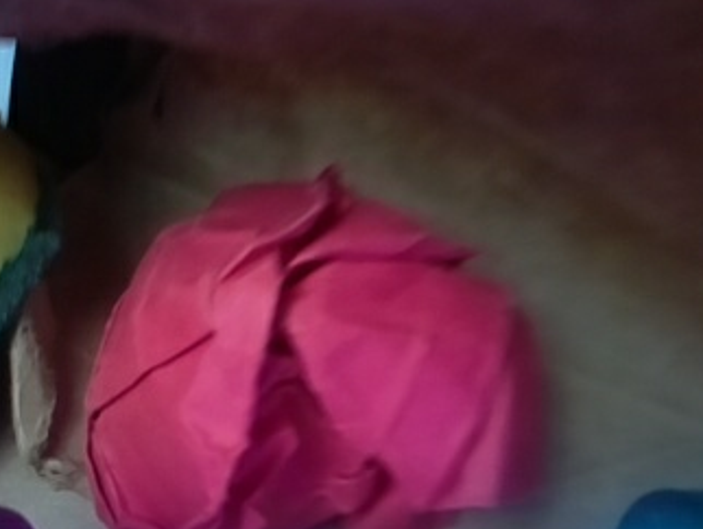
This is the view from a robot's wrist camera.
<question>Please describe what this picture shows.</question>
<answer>The picture is a slightly blurry close-up of a crumpled, bright pink ball of what looks like paper, with a partly visible yellow and dark green object at the left edge and a blue object in the lower right corner.</answer>
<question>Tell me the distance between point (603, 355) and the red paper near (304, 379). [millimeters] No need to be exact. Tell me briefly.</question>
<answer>Somewhere around 58 mm.</answer>
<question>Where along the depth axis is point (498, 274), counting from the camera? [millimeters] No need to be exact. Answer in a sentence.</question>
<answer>I'd estimate 119 mm.</answer>
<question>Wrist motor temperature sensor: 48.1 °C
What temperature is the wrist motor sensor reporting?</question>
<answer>48.1 °C</answer>
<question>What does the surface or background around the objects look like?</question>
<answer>The objects are in front of a plain, blurry, brownish-beige surface that becomes darker and more reddish towards the top.</answer>
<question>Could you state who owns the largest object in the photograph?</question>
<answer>The photograph does not show who owns it, so I cannot tell.</answer>
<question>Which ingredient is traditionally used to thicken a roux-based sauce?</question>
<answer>Flour, cooked with fat</answer>
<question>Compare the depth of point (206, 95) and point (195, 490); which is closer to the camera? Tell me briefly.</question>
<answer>Point (195, 490), I think.</answer>
